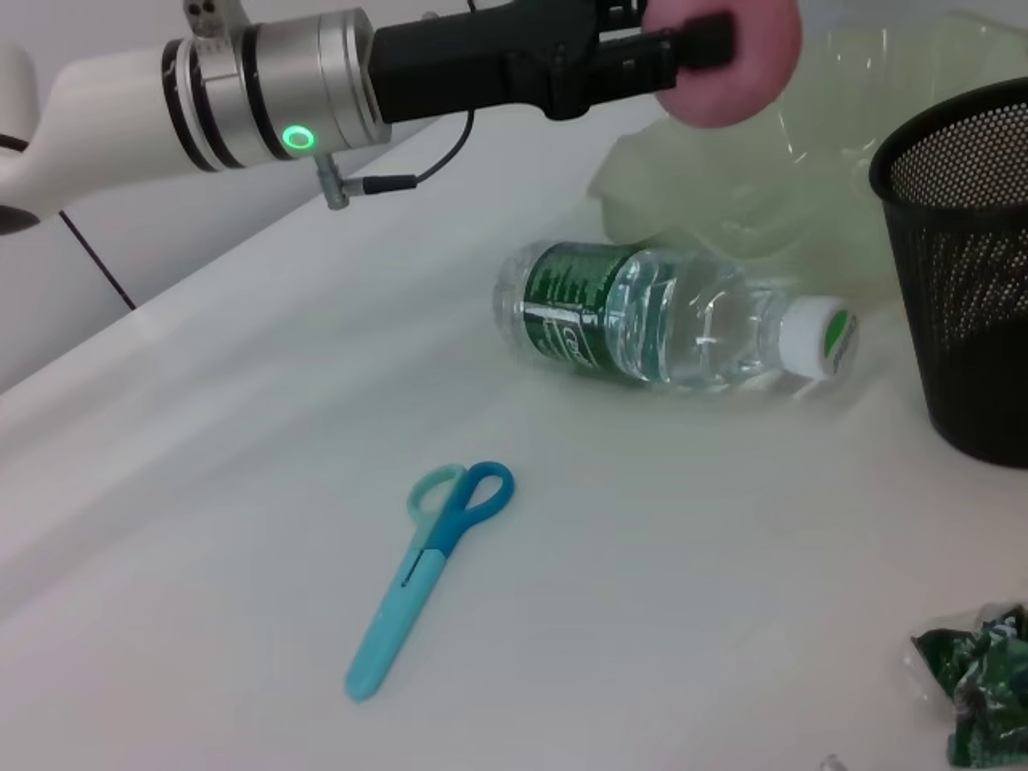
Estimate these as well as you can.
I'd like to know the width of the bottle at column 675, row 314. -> 6.1 cm
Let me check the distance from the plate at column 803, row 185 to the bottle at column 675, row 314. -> 17.9 cm
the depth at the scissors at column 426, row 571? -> 40.2 cm
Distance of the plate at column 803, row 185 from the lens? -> 53.8 cm
